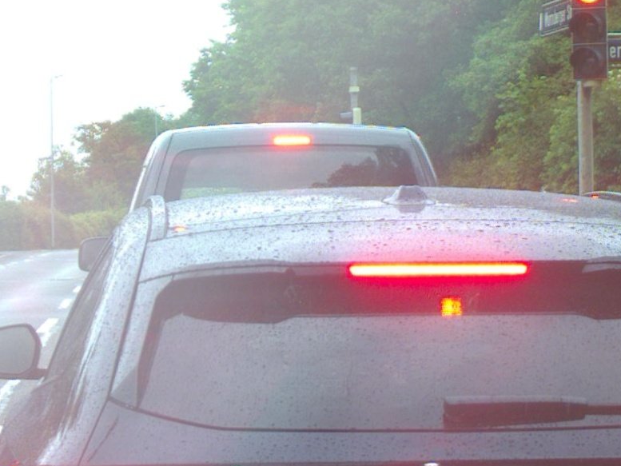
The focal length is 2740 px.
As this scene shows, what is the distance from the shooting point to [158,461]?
192 inches

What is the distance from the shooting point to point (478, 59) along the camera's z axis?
66552 mm

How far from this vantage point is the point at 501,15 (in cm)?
6785

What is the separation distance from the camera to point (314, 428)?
4891 mm

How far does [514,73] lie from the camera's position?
2318 inches

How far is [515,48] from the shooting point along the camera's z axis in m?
60.6

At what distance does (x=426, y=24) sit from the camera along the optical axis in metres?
65.7

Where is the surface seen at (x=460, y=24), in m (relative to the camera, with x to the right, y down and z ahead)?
(3.59, -4.94, 65.36)

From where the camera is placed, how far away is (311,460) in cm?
487

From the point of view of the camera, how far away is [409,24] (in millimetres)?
65517
